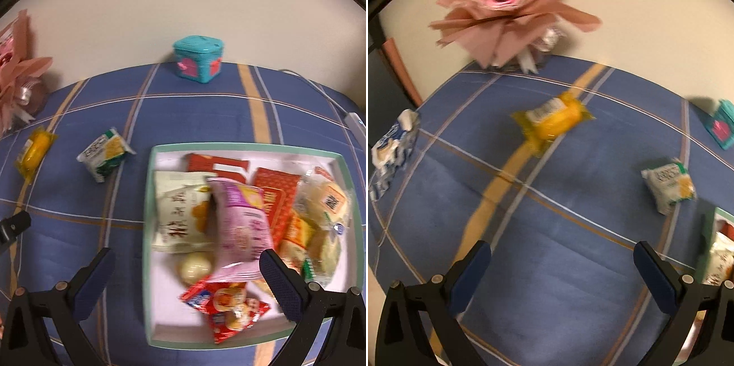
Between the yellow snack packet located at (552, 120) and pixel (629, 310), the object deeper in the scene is the yellow snack packet located at (552, 120).
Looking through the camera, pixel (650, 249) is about 8 cm away.
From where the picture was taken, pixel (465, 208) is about 22 cm away.
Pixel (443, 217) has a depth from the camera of 21 cm.
